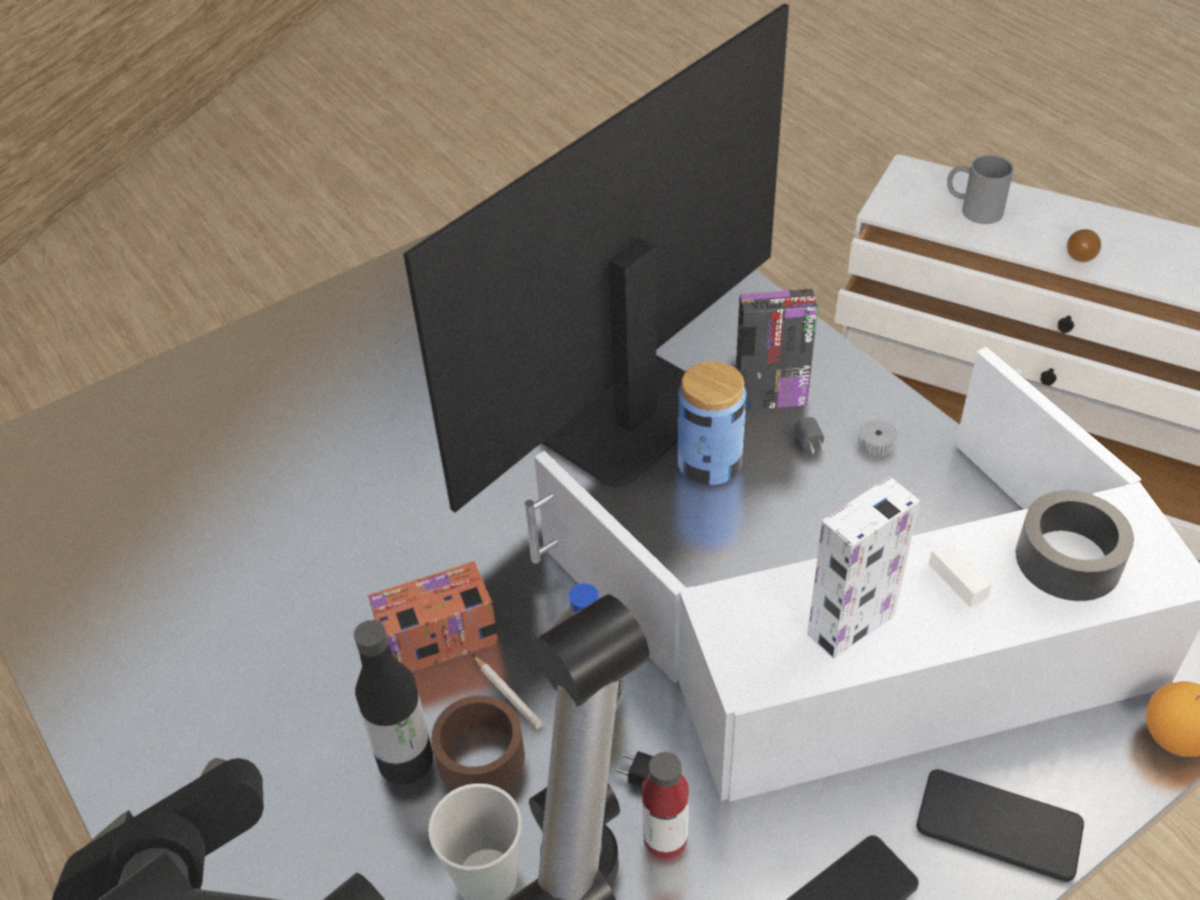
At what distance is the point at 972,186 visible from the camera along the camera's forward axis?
7.537ft

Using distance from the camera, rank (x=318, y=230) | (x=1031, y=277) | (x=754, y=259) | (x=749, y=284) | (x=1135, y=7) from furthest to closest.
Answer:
(x=1135, y=7)
(x=318, y=230)
(x=1031, y=277)
(x=749, y=284)
(x=754, y=259)

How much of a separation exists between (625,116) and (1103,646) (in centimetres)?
74.1

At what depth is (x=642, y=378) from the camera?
1658 millimetres

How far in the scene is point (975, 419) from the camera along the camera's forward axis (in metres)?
1.613

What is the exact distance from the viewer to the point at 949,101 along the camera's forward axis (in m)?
3.366

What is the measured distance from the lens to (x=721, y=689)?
49.07 inches

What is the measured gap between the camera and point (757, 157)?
166.7 cm

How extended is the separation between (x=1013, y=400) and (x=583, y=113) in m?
2.098

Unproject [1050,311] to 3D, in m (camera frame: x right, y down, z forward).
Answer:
(0.768, -0.236, 2.231)

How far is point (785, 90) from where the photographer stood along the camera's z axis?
3.431m

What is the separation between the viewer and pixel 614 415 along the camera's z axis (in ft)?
5.654

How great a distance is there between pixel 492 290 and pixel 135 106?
89.20 inches

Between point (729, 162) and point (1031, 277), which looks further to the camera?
point (1031, 277)

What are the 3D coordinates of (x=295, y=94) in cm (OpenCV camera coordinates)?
(-81.6, -95.3, 350.7)

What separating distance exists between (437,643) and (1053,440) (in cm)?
73.5
